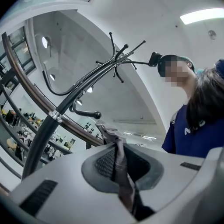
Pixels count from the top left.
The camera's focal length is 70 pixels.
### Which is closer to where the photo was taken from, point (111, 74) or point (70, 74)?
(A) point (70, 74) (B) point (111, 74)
(B)

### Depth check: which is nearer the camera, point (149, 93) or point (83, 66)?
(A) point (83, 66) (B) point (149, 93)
(B)

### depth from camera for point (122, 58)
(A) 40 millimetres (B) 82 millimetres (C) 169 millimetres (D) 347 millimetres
(D)

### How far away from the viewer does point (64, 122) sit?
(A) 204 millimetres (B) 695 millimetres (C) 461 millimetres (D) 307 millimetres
(C)

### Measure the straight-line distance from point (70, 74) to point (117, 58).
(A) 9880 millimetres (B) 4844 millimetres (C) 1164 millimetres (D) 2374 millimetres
(B)

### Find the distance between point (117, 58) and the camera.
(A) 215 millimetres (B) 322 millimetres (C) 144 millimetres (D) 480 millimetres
(B)

